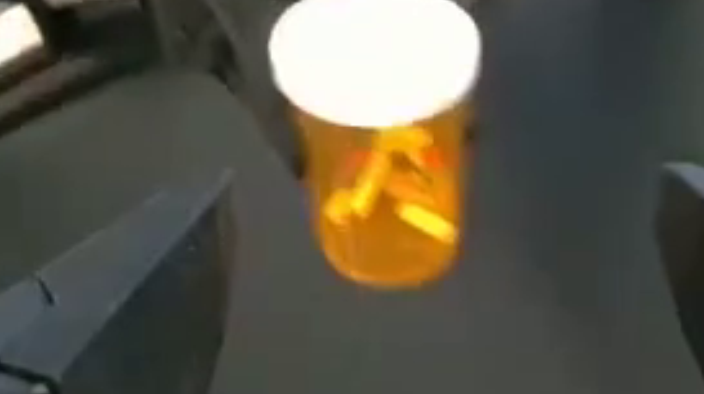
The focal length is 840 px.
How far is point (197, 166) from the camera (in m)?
0.551
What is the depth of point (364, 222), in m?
0.178
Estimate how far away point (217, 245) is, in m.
0.098
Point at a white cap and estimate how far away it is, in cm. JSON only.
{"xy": [377, 47], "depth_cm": 19.1}
